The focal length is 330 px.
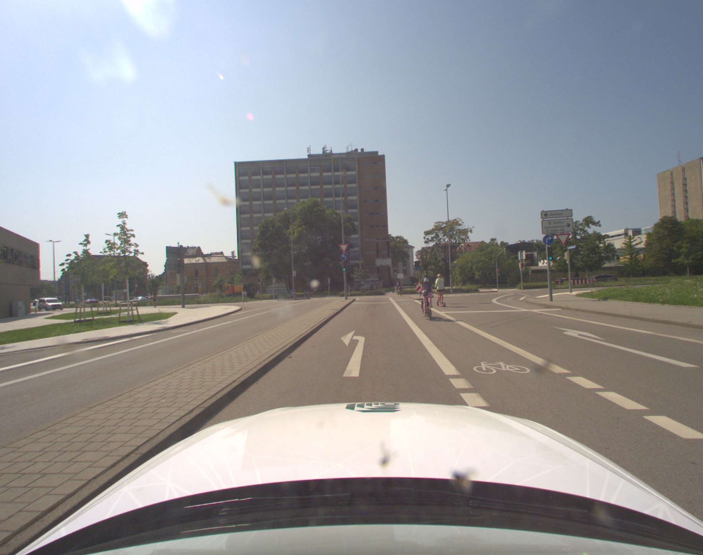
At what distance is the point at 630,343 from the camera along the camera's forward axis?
7156 mm

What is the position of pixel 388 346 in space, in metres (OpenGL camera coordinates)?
(0.88, -1.59, -7.64)

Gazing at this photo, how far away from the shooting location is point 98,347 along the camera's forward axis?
10.0 m

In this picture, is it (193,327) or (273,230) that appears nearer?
(193,327)

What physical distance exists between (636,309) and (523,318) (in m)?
4.85

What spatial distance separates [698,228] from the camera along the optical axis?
5958 centimetres

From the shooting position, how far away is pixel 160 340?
10.6 meters

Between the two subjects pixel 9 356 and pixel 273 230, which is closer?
pixel 9 356

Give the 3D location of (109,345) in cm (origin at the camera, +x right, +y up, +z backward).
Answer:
(-734, -203, -1040)

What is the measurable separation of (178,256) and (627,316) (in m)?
35.2

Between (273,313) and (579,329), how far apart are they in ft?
46.7

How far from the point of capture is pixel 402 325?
11.2 metres

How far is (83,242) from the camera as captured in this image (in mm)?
21924

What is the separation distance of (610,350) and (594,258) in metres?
51.1

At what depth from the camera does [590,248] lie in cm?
5411

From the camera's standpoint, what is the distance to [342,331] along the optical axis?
1024cm

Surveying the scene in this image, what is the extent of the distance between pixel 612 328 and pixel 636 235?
63368 mm

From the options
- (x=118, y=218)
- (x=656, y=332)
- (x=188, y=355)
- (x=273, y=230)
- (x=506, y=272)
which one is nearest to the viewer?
(x=188, y=355)

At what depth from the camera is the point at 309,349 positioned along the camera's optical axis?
7.61 m

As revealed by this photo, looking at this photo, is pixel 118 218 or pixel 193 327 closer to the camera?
pixel 193 327

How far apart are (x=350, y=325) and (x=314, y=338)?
2512 mm

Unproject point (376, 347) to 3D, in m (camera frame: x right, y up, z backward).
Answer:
(0.60, -1.61, -7.68)

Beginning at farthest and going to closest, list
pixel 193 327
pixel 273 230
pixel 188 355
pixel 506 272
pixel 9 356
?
pixel 273 230
pixel 506 272
pixel 193 327
pixel 9 356
pixel 188 355
